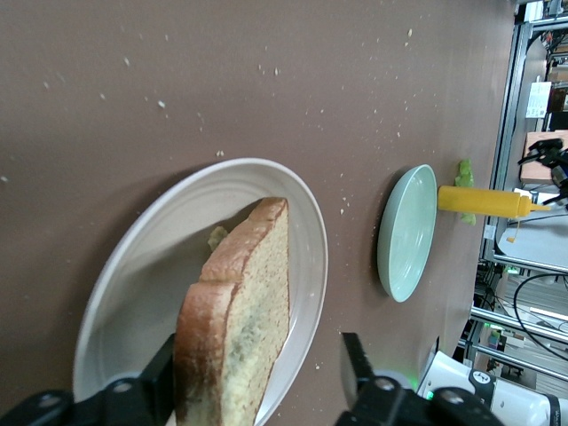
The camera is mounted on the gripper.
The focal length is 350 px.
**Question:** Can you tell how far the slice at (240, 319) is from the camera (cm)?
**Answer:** The depth is 15.3 cm.

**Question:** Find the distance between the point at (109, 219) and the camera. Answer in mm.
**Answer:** That's 167 mm.

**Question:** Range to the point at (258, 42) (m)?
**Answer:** Maybe 0.225 m.

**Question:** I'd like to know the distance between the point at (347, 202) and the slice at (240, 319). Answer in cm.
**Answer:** Estimated: 23.8 cm.

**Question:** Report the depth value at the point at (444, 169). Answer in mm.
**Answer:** Somewhere near 685 mm.

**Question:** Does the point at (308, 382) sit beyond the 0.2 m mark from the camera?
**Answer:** Yes

